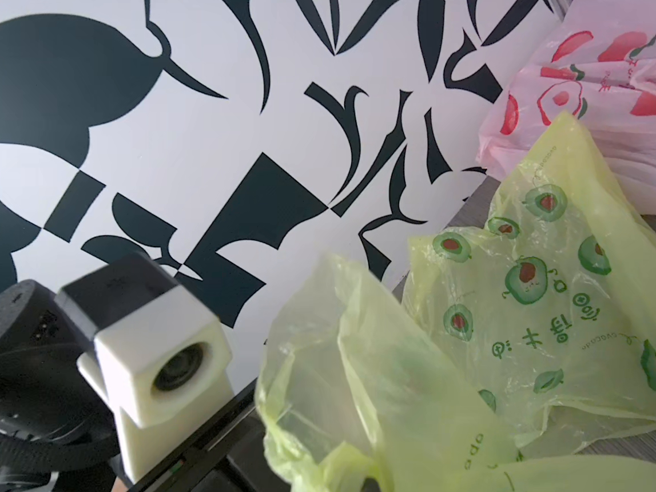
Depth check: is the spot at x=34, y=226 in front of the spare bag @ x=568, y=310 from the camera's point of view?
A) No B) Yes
A) No
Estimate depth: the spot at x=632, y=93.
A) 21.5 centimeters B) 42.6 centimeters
B) 42.6 centimeters
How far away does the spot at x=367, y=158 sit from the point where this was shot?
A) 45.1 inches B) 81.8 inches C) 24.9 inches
C) 24.9 inches
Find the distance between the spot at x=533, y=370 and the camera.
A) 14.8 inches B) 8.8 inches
A) 14.8 inches
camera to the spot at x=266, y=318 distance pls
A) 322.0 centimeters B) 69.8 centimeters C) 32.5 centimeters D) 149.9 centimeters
B) 69.8 centimeters
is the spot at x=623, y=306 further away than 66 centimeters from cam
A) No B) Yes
A) No
